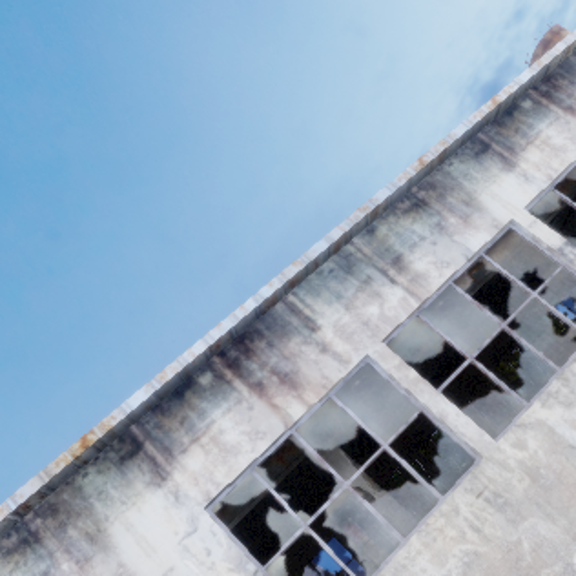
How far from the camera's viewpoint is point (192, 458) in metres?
9.41

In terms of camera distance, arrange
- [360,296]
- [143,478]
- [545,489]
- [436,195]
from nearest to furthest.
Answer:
[545,489] → [143,478] → [360,296] → [436,195]

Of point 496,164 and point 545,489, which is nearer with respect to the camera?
point 545,489

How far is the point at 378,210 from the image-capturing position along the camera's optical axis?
11344 mm

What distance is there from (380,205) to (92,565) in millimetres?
7870

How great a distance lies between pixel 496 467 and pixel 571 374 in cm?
220

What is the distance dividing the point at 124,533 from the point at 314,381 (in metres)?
3.82

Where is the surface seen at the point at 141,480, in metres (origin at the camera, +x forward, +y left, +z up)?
(9.30, 2.32, -3.12)

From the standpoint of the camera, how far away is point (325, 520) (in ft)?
75.2

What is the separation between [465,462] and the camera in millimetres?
34536

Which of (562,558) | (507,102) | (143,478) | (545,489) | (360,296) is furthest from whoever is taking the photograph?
(507,102)

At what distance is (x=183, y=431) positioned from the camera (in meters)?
9.66

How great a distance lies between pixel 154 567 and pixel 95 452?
209cm

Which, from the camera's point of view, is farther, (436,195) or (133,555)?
(436,195)

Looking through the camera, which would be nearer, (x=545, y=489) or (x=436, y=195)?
(x=545, y=489)

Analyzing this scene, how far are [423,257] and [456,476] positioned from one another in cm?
2526

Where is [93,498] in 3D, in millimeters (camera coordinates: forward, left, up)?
(9222, 3037, -3370)

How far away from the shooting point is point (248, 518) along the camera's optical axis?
20.5m

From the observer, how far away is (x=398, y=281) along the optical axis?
35.4ft

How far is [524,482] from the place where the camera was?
8.70 meters

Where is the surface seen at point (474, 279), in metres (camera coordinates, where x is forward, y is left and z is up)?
(13.99, -4.60, 0.15)

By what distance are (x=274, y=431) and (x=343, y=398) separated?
3516 millimetres

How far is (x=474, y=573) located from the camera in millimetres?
8076
